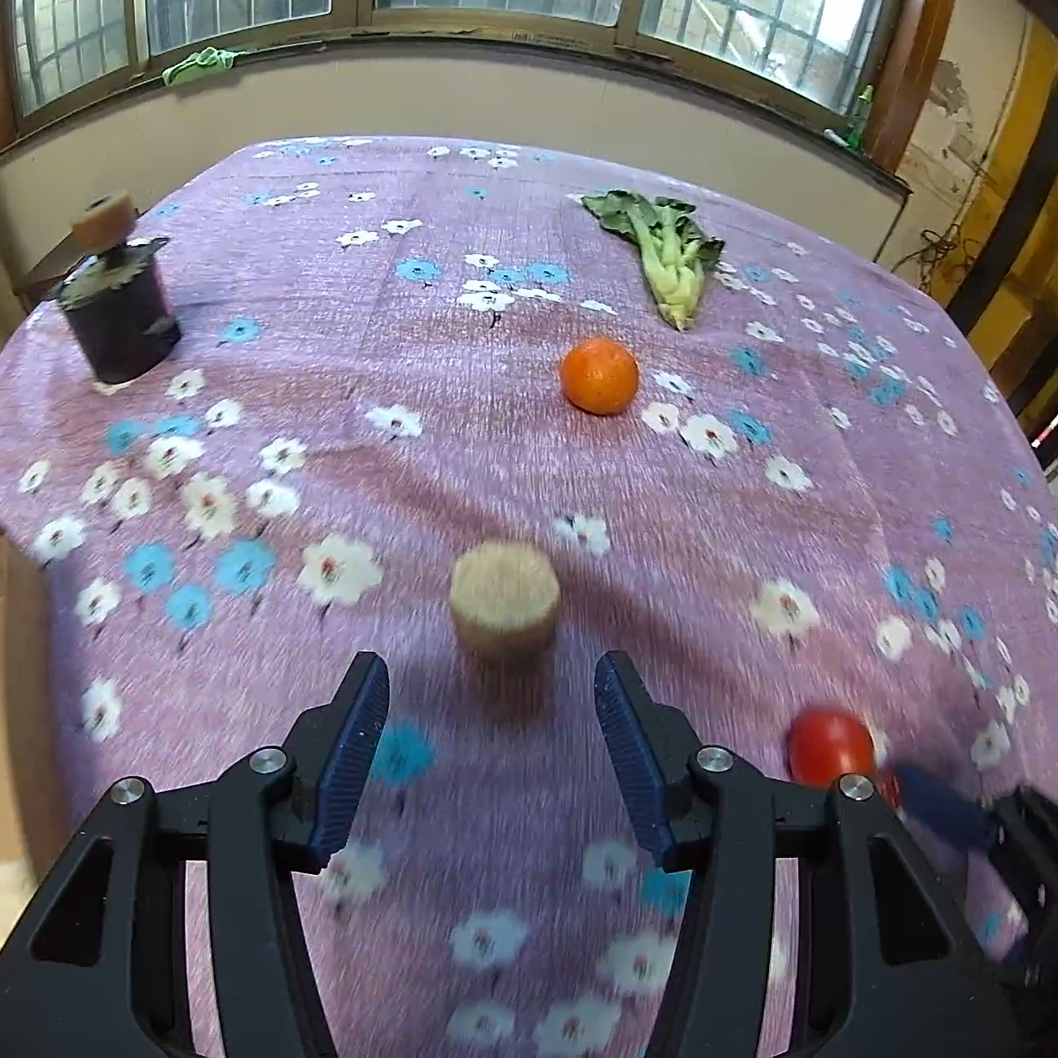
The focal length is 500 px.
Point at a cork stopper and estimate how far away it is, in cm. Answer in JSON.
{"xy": [504, 601], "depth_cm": 13.5}
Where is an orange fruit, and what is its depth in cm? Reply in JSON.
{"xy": [598, 373], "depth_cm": 19.2}
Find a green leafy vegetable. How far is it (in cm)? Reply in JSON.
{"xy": [675, 251], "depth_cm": 26.3}
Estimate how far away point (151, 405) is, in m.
0.191
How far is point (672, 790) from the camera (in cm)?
7.0
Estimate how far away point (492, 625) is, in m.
0.130
